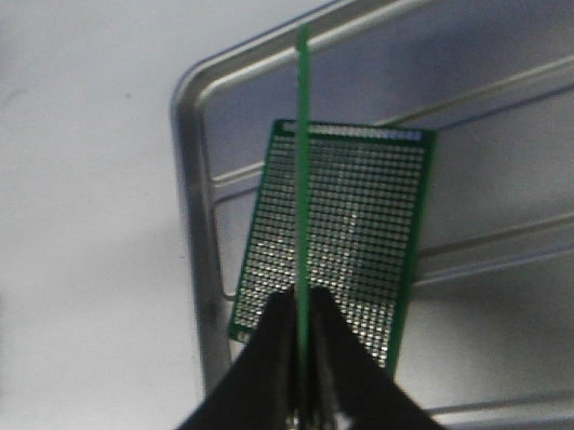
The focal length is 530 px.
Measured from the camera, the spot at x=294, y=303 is eleven centimetres away.
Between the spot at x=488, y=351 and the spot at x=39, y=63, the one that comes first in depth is the spot at x=488, y=351.
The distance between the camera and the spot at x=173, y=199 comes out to twenty-two centimetres.
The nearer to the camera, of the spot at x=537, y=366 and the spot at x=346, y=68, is the spot at x=537, y=366.
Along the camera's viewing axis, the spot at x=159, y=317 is twenty-one centimetres out.
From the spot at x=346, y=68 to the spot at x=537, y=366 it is eleven centimetres.
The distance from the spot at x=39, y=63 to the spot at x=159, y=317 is fifteen centimetres.
